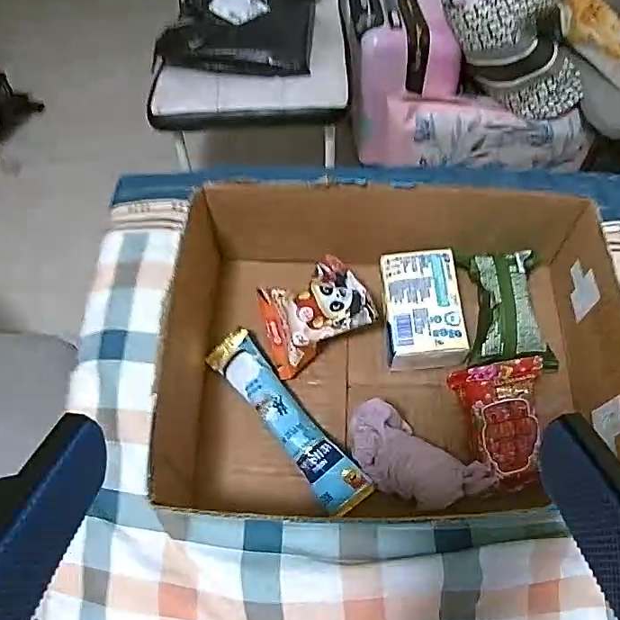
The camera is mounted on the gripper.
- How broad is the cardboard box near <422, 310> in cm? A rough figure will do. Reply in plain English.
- Maybe 6 cm.
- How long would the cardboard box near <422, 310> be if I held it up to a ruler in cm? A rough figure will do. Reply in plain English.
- Probably 10 cm.
